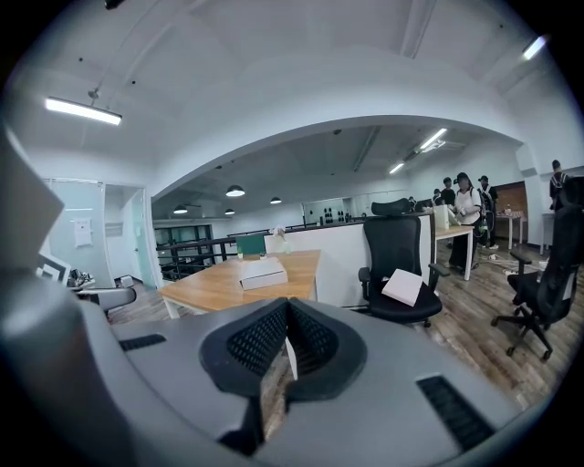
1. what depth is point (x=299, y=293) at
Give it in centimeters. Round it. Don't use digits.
fifty-seven centimetres
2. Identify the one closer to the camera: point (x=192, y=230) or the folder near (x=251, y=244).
the folder near (x=251, y=244)
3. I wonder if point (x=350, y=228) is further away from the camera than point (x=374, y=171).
nope
